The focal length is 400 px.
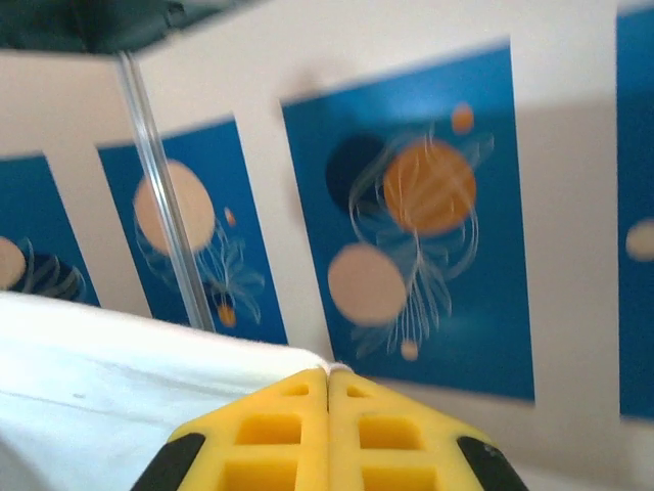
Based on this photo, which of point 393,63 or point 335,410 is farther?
point 393,63

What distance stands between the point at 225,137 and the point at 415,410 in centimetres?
88.3

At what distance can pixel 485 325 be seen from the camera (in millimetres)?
720

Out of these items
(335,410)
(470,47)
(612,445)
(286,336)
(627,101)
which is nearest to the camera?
(335,410)

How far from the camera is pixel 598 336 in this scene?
634mm

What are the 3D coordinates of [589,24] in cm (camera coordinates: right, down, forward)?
(34.6, -29.0, 52.2)

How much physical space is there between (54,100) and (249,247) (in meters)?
0.496

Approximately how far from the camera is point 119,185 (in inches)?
36.17

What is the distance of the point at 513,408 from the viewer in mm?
744

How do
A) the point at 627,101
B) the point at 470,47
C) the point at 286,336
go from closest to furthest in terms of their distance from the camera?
the point at 627,101
the point at 470,47
the point at 286,336

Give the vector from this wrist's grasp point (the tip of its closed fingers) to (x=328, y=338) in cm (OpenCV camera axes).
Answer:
(0.7, 17.7, 82.3)

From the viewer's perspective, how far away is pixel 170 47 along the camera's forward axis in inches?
34.47

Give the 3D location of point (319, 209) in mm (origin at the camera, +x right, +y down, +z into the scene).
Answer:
(-12, -74, 819)

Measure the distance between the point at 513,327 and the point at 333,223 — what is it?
38.2 cm

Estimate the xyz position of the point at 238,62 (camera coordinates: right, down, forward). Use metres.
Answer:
(-0.174, -0.368, 0.805)

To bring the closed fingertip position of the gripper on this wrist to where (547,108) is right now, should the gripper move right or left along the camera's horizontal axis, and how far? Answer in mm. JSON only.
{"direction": "right", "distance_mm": 318}

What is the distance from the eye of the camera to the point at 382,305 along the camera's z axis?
32.16 inches

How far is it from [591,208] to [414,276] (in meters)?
0.306

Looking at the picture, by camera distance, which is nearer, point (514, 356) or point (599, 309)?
point (599, 309)

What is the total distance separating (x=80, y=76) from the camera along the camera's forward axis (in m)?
0.847

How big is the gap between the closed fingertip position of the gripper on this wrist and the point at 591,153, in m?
0.623

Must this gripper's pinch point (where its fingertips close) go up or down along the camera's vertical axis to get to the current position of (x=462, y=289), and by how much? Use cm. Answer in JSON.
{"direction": "down", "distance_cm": 4.6}

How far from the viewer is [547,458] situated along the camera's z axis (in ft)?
2.431

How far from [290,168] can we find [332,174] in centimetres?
9.7

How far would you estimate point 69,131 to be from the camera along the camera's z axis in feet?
2.722

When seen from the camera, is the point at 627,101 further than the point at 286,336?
No

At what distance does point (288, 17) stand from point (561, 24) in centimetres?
44.3
